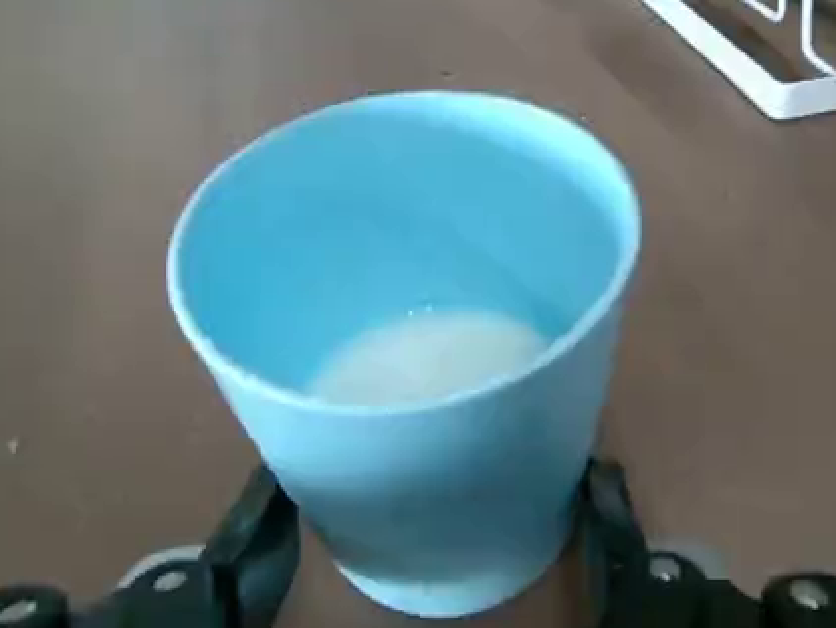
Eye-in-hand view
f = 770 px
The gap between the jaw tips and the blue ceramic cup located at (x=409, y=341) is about 31 millimetres.
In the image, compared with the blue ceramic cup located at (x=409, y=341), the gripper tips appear lower.
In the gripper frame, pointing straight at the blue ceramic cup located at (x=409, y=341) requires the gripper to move up.
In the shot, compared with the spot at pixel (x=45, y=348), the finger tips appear lower.
